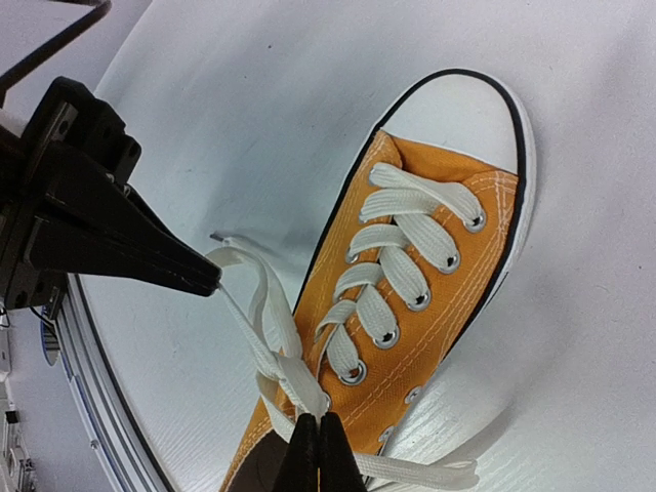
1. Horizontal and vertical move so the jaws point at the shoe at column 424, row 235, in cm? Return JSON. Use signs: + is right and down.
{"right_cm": 3.3, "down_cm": -3.9}
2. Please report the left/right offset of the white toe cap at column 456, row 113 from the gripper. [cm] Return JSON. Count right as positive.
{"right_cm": 5.0}
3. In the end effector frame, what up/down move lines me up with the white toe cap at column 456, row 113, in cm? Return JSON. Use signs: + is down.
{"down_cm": -7.9}
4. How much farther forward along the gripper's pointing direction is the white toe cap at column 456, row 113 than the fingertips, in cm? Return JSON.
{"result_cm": 7.2}
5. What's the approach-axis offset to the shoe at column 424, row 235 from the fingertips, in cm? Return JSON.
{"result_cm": 4.5}
